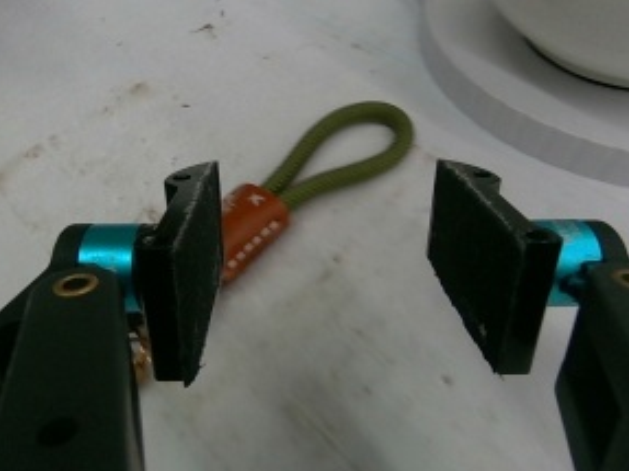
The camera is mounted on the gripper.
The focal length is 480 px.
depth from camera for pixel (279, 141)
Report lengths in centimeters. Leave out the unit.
18.4
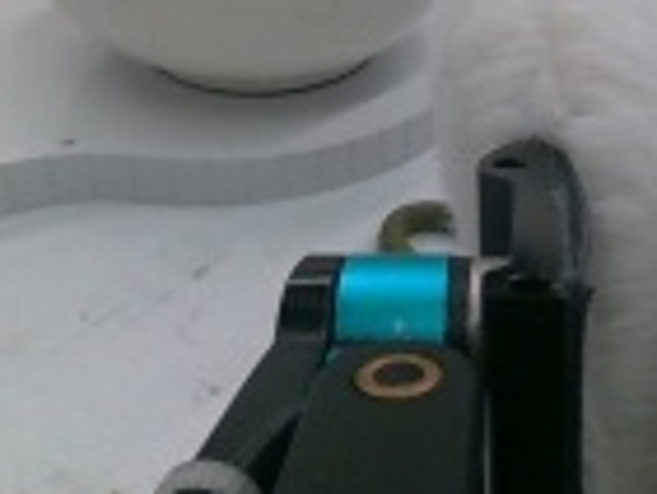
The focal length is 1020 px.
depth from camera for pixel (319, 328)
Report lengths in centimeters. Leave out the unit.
9.4
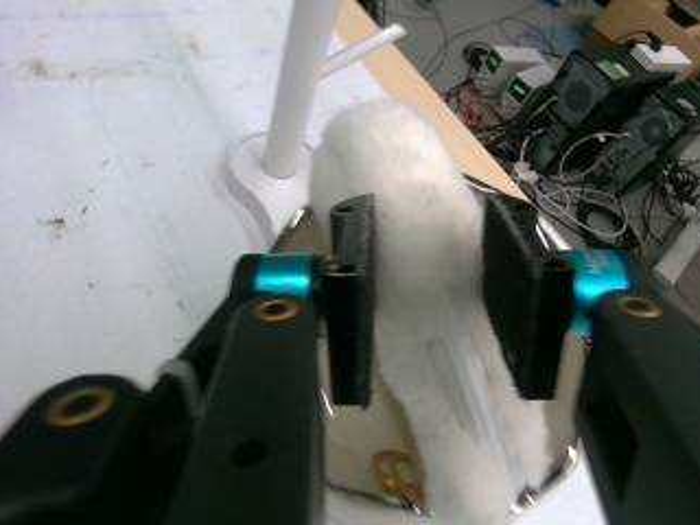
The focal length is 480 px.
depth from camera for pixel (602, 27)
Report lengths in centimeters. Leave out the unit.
209.1
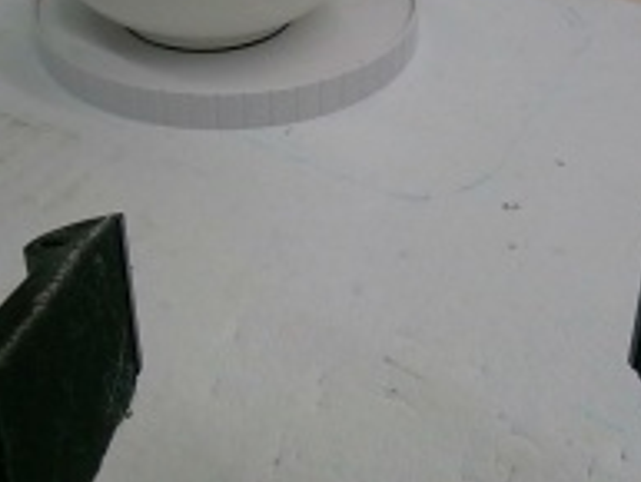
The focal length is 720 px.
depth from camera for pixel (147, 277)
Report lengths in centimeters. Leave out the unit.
21.8
